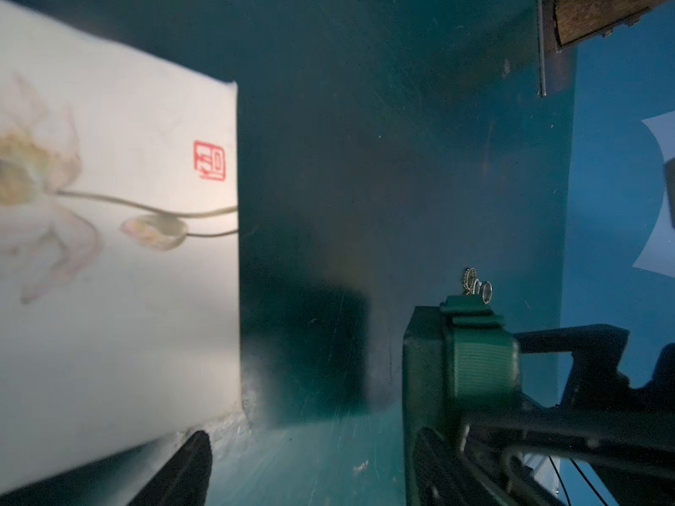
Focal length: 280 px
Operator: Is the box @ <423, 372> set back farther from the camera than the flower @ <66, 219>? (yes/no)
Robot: Yes.
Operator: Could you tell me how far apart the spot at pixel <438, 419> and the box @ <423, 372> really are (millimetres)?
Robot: 15 mm
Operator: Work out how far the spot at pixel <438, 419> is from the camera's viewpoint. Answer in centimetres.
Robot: Estimated at 10.1 cm.
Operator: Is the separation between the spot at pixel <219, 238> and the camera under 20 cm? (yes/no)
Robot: Yes.
